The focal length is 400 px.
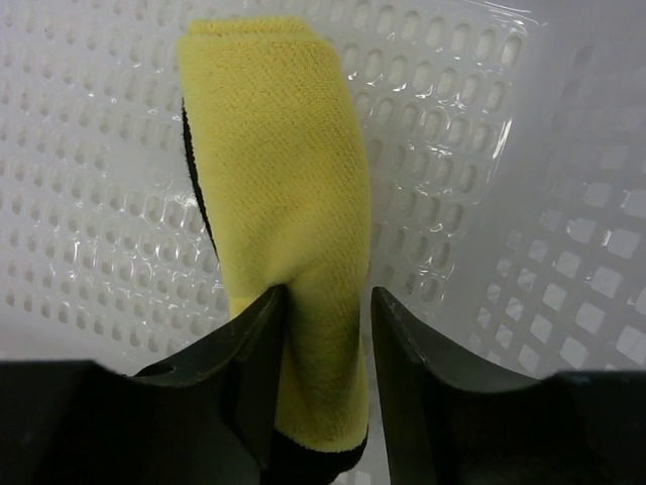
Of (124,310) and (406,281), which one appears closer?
(406,281)

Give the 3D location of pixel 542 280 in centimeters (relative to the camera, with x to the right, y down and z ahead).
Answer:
(6.9, 1.0, 12.8)

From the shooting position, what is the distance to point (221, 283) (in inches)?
6.95

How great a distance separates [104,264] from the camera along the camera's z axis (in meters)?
0.18

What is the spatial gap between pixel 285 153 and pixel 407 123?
2.28 inches

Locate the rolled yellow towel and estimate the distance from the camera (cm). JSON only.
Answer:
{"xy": [278, 172], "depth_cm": 12.1}

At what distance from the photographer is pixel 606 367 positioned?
0.323ft

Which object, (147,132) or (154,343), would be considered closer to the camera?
(147,132)

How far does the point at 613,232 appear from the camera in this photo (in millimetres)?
105

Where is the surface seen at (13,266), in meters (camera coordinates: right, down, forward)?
(-0.153, 0.008, 0.189)

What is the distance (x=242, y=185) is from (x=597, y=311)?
0.11 m

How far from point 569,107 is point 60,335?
0.788 feet

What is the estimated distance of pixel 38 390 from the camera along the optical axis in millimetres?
33

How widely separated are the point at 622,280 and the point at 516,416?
0.08 meters

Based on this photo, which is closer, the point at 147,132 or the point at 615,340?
the point at 615,340

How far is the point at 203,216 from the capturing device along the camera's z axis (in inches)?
6.63

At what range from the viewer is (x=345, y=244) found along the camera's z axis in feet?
0.42

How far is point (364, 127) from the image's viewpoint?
156 millimetres
